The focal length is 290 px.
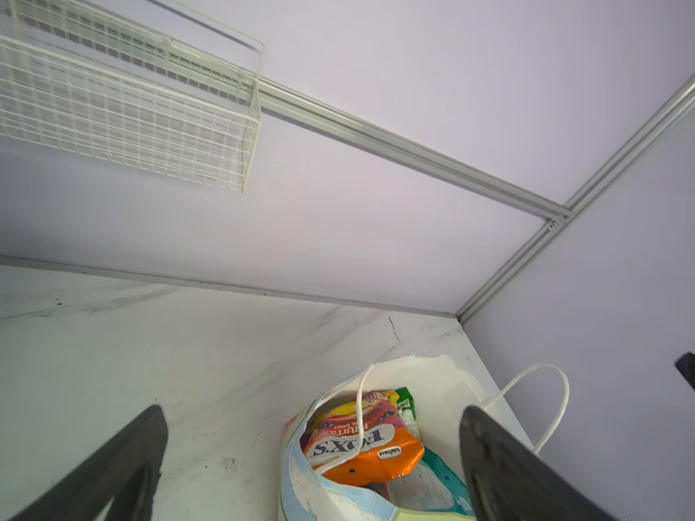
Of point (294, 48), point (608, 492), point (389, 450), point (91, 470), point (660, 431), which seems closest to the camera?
point (91, 470)

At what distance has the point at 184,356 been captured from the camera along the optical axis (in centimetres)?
48.1

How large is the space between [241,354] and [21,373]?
12.07 inches

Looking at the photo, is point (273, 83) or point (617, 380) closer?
point (273, 83)

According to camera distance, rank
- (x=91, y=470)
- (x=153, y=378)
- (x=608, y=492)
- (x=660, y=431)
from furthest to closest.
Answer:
1. (x=608, y=492)
2. (x=660, y=431)
3. (x=153, y=378)
4. (x=91, y=470)

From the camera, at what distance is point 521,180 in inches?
27.18

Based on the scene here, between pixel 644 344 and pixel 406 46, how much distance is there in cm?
72.5

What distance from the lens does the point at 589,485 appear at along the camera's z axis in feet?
2.331

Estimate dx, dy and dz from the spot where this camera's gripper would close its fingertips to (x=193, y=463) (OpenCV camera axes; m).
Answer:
(-0.206, 0.217, 0.299)

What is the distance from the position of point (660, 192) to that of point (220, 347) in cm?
93.7

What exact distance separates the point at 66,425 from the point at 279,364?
0.318 metres

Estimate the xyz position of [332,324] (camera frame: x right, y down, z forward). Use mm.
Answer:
(-41, 142, 702)

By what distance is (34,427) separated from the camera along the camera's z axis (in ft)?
1.089

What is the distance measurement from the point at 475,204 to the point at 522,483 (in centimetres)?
70.0

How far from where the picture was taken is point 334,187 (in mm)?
566

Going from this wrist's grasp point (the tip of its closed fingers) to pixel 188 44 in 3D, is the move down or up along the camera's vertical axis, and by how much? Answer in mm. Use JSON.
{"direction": "up", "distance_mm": 309}

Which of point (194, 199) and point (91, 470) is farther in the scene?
point (194, 199)

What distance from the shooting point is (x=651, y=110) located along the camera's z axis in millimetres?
669

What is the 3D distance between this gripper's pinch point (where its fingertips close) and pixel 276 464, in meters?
0.438

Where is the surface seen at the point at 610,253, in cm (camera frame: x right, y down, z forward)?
(58.8, -1.6, 73.0)

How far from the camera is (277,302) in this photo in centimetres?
66.6

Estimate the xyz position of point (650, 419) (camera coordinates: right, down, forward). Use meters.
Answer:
(0.590, 0.291, 0.648)

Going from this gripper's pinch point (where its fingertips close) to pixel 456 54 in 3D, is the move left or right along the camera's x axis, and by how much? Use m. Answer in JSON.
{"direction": "right", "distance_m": 0.178}

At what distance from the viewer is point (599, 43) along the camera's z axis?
0.533 meters

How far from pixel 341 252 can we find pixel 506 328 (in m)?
0.560

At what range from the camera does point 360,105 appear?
476 millimetres

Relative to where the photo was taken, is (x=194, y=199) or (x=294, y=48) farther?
(x=194, y=199)
